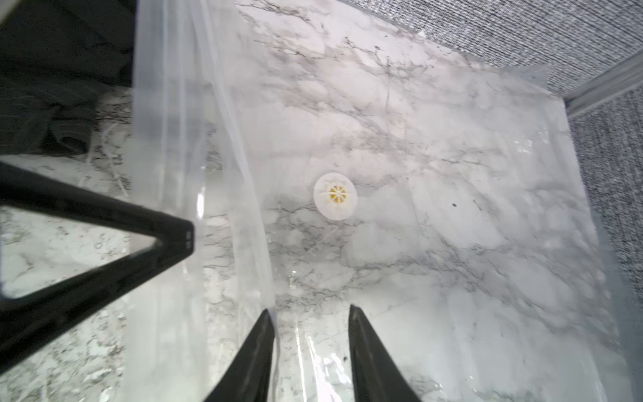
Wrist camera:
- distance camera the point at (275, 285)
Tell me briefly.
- The point at (275, 285) sits about 23.2 cm away.
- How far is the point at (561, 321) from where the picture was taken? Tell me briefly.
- Depth: 30.2 cm.
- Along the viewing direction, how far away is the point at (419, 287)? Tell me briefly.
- Somewhere near 26.8 cm.
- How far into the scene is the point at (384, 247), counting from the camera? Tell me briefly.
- 27.3 cm.
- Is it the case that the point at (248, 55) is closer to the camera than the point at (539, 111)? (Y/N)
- Y
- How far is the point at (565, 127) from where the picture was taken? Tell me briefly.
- Its depth is about 43.7 cm.
